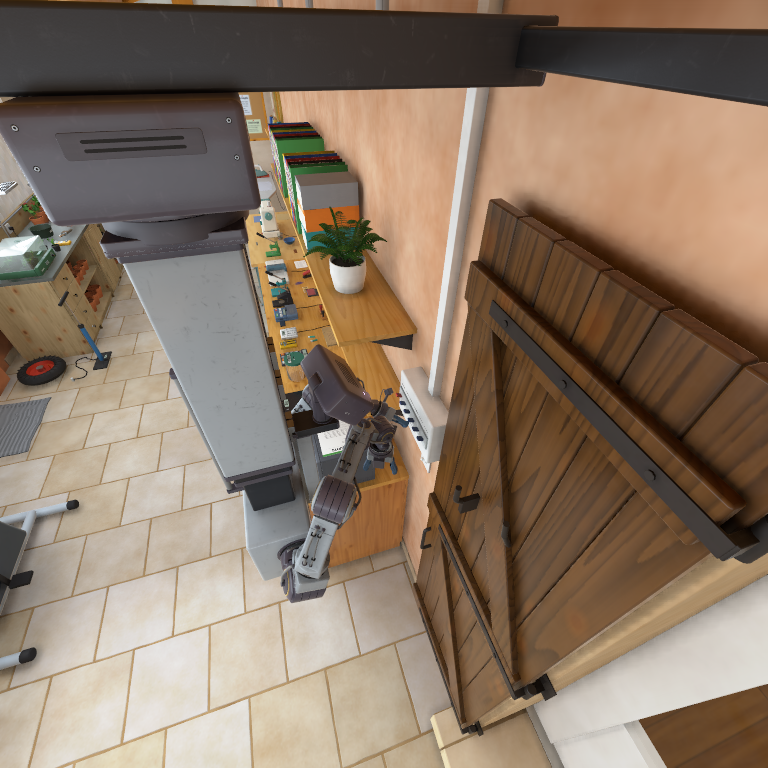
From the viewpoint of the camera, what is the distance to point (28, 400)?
337.4 centimetres

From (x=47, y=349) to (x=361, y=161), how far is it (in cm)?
380.2

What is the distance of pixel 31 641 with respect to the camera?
2.069 meters

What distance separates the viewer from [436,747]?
1.788 m

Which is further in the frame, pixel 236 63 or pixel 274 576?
pixel 274 576

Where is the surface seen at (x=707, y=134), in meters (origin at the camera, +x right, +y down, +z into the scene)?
(0.353, -0.272, 0.418)

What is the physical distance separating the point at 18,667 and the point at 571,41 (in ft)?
10.497

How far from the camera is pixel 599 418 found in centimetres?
53.3

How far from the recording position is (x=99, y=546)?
8.029 feet

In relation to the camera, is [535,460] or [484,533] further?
[484,533]

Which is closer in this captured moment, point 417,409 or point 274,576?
point 274,576

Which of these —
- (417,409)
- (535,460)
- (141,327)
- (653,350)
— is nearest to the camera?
(653,350)

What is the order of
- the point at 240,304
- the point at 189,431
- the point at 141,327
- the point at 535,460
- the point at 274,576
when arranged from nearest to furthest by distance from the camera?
the point at 240,304
the point at 535,460
the point at 274,576
the point at 189,431
the point at 141,327

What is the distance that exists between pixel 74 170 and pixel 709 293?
27.77 inches

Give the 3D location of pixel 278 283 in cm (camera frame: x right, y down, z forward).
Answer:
(-86.8, -82.7, 315.1)

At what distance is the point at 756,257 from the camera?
39.8 centimetres

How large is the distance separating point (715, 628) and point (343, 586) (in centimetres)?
187.5

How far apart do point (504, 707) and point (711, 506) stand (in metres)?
1.365

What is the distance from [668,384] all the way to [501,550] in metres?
0.624

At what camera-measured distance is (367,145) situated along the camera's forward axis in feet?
5.113

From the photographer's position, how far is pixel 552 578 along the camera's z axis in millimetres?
776

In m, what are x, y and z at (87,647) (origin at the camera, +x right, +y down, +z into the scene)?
(-1.590, 1.413, 2.053)

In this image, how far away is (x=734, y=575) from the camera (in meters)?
0.548
